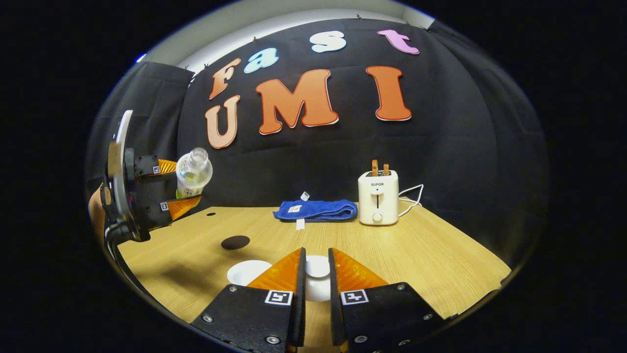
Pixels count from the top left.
Input: Measure how far the spot at pixel (x=214, y=87) and the spot at pixel (x=339, y=118) are from each other. Measure in centimeters. Number only.
Output: 89.0
Input: Where along the depth axis is the spot at pixel (x=258, y=90), counting from the camera? Measure in centimeters. Number only.
Output: 61.8
Input: Is the spot at pixel (x=214, y=87) nearer to the point the photo was taken from than the spot at pixel (x=339, y=118)?
Output: No
Input: How do the spot at pixel (x=329, y=149) and the spot at pixel (x=282, y=242) compare, which is closer to the camera?
Output: spot at pixel (x=282, y=242)
Input: In three-dimensional space, how far apart are the spot at pixel (x=282, y=242) and the spot at pixel (x=309, y=196)? Measure in centimeters. Number only.
Output: 32.3
Input: I'm checking: the spot at pixel (x=309, y=196) further than 200 centimetres from the camera?
Output: No
